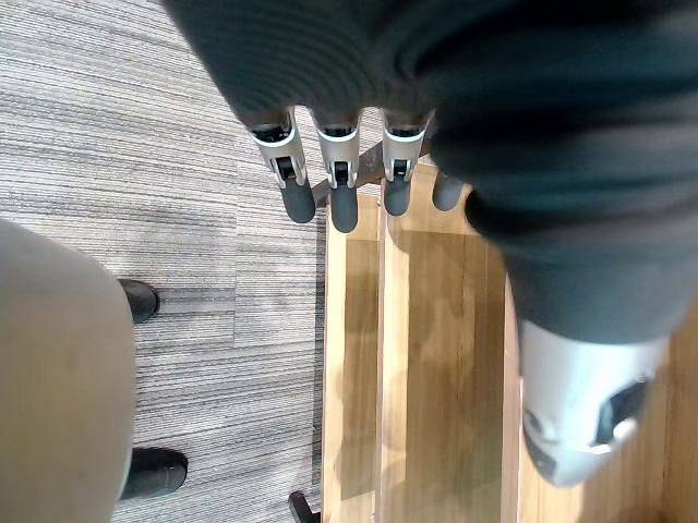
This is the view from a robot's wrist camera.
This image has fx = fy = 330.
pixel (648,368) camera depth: 6 cm.
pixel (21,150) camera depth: 43 cm.
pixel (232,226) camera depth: 54 cm.
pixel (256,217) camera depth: 55 cm.
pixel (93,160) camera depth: 46 cm.
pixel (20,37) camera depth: 42 cm.
